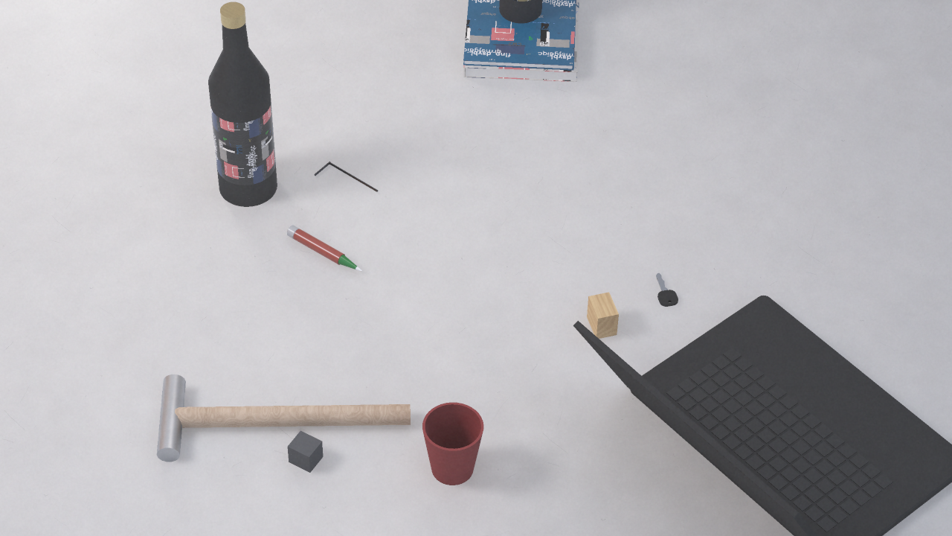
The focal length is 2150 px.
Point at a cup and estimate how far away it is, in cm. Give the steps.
Location: (452, 441)
Endpoints: (452, 402), (452, 485)
Size in the image = 485 − 402 = 83 px
Real size ≈ 9.5 cm
Distance from the camera = focal length × real size / size in the image = 2150 × 9.5 / 83 = 246.1 cm
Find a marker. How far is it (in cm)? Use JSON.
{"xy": [320, 247], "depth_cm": 272.1}
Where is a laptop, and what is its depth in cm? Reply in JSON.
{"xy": [793, 423], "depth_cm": 254.3}
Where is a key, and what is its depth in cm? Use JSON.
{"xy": [666, 294], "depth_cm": 269.1}
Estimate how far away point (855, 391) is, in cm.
257.9
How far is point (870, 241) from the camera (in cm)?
276.3
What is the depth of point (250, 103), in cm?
265.7
